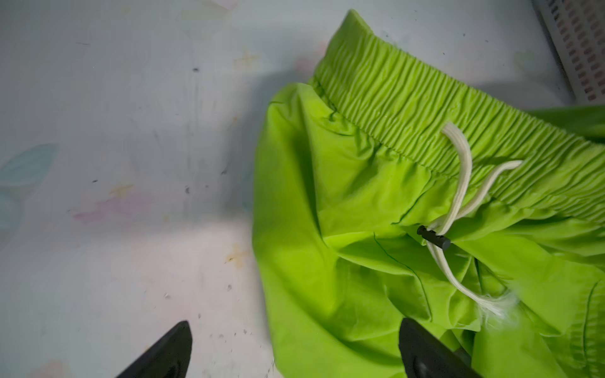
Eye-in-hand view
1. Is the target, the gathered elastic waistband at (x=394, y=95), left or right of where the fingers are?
I'd say right.
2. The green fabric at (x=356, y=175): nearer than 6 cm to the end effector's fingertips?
no
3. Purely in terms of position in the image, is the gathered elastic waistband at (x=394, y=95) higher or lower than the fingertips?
In the image, the gathered elastic waistband at (x=394, y=95) appears higher than the fingertips.
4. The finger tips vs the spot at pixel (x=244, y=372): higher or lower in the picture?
The finger tips are higher in the picture.
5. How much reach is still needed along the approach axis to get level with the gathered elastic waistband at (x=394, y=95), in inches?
4.5 in more.
